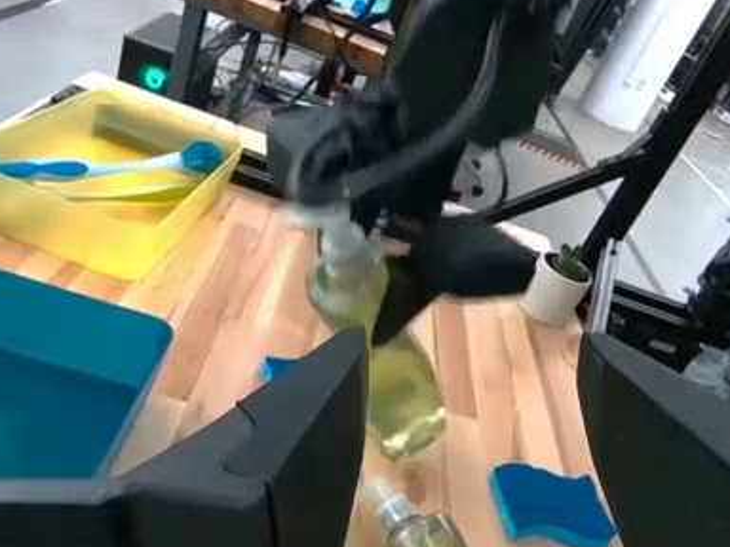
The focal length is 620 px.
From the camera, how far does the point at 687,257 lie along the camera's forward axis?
331.4 cm

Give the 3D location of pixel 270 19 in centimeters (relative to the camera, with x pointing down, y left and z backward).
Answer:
(-69.4, 25.4, -169.5)

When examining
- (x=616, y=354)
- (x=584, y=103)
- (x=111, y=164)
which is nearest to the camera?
(x=616, y=354)

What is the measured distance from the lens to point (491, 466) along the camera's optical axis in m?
0.56

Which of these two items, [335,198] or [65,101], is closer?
[335,198]

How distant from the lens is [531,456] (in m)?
0.60

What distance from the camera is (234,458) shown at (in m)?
0.07

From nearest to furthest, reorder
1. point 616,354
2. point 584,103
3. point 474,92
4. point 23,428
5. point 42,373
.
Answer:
point 616,354, point 474,92, point 23,428, point 42,373, point 584,103

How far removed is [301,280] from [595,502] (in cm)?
38.1

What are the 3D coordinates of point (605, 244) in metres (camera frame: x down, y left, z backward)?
(-0.042, -0.342, -0.846)

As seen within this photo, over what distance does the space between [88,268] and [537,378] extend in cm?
48.5

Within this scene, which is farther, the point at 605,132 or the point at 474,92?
the point at 605,132

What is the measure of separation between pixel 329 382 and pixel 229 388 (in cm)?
48.0

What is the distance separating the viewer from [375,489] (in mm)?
503

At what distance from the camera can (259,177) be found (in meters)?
0.83

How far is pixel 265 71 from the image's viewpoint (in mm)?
2952

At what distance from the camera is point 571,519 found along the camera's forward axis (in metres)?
0.52

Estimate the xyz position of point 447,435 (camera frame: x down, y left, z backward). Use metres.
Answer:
(0.153, -0.079, -0.581)

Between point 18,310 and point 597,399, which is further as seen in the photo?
point 18,310

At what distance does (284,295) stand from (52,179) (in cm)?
25.4

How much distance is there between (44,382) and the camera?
1.590ft

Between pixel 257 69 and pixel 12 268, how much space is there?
255.5cm

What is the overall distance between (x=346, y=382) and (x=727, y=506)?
0.157 ft
